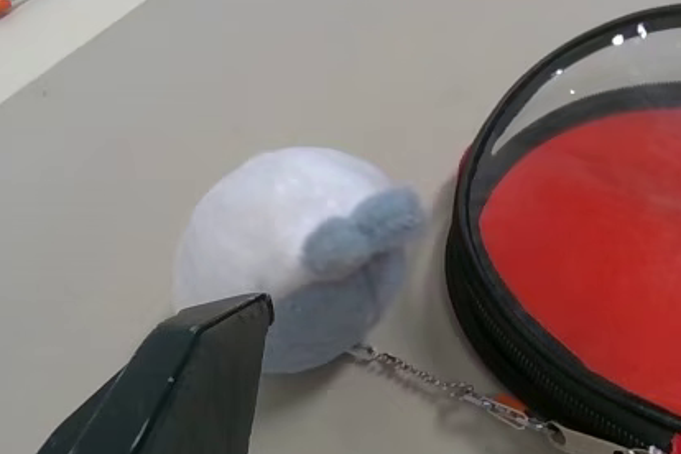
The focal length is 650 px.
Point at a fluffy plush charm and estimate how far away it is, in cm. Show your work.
Location: (306, 226)
Edge pixels: (208, 192), (384, 310)
Span in pixels = sqrt((384 - 208)^2 + (310 - 192)^2) = 212 px
Physical span ≈ 6.9 cm
Distance = focal length * physical span / span in pixels = 650 * 6.9 / 212 = 21.2 cm
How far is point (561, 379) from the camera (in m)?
0.183
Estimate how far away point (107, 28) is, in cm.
41.6
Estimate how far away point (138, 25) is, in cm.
41.1
